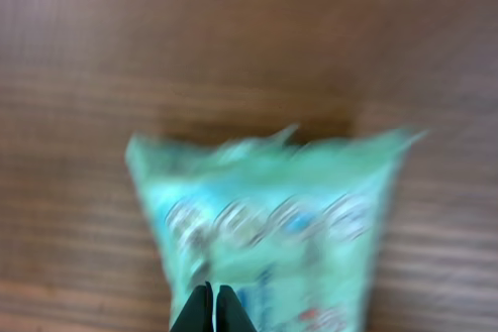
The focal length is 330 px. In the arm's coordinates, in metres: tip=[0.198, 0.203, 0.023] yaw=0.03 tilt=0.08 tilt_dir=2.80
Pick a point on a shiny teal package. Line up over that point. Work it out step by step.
Shiny teal package: pixel (265, 207)
Where the gripper would land: (218, 256)
Error right in the image: about 0.015 m
Error up in the image: about 0.019 m
Image right, in the arm's axes = (cos(yaw), sin(yaw)) = (cos(0.03), sin(0.03)) = (1.000, 0.030)
Image up, in the arm's axes = (-sin(yaw), cos(yaw)) = (-0.030, 1.000)
Move = error right * image right + error up * image up = 0.015 * (1.000, 0.030) + 0.019 * (-0.030, 1.000) = (0.014, 0.019) m
Target = tip + move = (0.198, 0.203) + (0.014, 0.019) = (0.212, 0.222) m
Distance to move = sqrt(0.014^2 + 0.019^2) = 0.024 m
Lined up already (within 0.02 m)? 0.024 >= 0.02, so no
